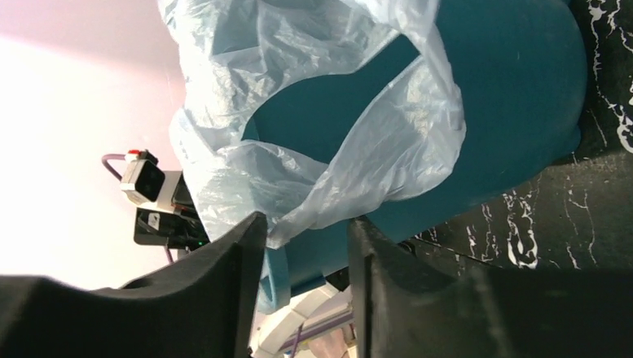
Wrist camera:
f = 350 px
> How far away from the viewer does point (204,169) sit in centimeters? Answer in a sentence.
That's 15.5cm.
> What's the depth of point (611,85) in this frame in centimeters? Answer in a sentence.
Its depth is about 25.4cm.
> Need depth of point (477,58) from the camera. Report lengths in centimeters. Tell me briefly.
Estimated at 20.2cm.
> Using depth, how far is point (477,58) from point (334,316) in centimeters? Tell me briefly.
About 92.6cm, straight-line.
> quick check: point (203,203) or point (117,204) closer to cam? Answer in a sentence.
The closer one is point (203,203).
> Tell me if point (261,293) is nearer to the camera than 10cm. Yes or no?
no
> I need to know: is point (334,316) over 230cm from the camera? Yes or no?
no
